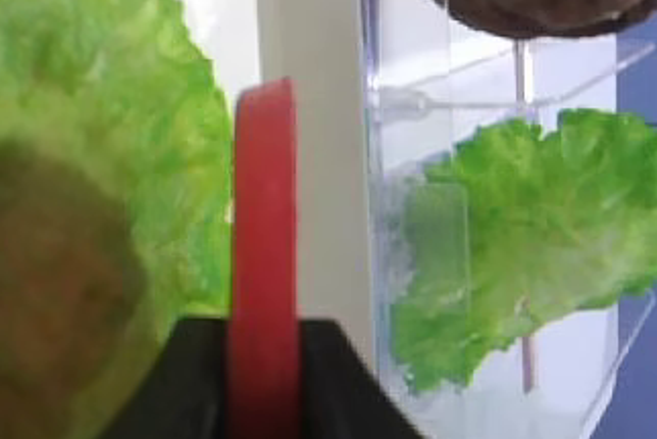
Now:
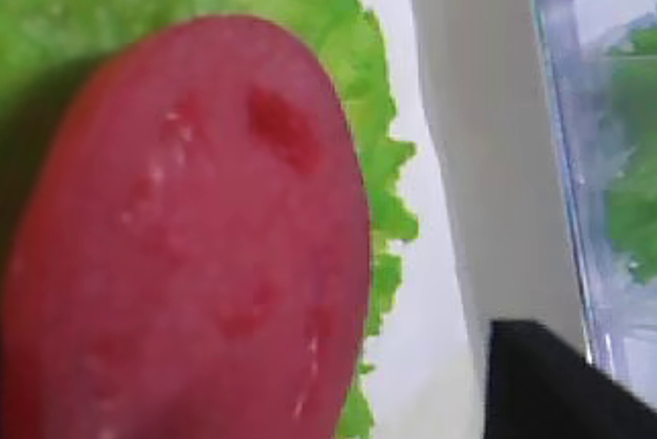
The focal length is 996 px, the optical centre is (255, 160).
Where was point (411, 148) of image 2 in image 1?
hidden
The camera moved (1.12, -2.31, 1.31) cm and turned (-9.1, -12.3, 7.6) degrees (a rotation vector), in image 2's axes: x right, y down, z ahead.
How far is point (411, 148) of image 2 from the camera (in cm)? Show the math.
In image 1: hidden, so can't triangulate
Depth by eye ≈ 19.4 cm
